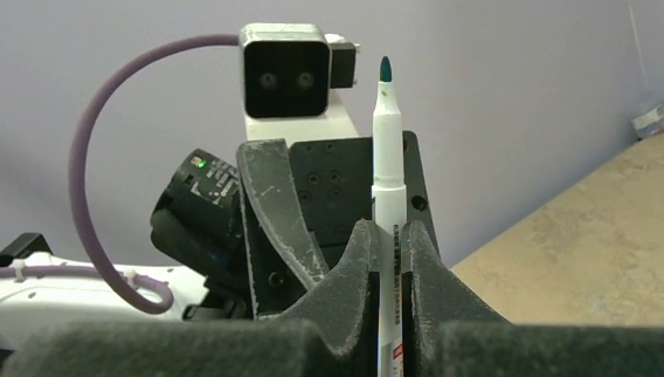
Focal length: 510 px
I'd like to know the distance between point x=454, y=118 and point x=311, y=360. Use cm.
=> 75.6
I'd like to know the distance between point x=66, y=272 and point x=220, y=135. Use cm.
=> 31.0
I'd like to know the distance between point x=340, y=169 and point x=361, y=149. Use cm.
=> 1.4
Could you estimate how far point x=454, y=118 is from the camera (cm)?
=> 76.1
How far from the camera would you say point x=361, y=149 is (cm)?
=> 24.2
Which is the more distant of point x=220, y=135 and point x=340, y=169?
=> point x=220, y=135
What's the distance from my viewpoint to point x=311, y=360 (cm)?
=> 3.9
Depth-wise, which is further back, point x=554, y=285 or point x=66, y=272?
=> point x=554, y=285
